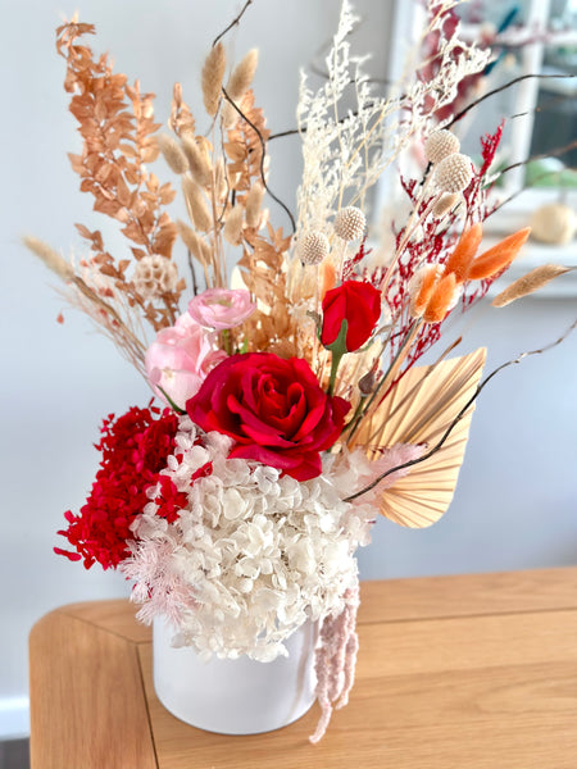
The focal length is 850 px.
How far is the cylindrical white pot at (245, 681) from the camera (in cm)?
82.4
